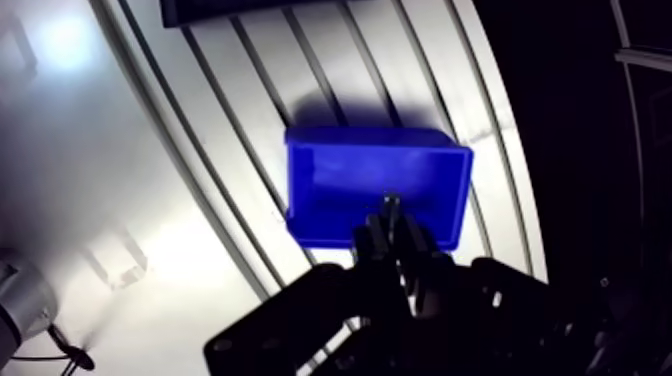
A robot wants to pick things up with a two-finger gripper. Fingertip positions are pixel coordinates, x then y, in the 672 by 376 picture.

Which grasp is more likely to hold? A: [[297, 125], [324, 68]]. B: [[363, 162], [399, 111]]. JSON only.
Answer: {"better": "B", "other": "finger_hits_object"}

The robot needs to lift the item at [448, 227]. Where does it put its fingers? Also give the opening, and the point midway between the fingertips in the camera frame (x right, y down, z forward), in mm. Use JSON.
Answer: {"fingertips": [[394, 165], [420, 111]], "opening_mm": 56, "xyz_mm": [78, -48, 340]}

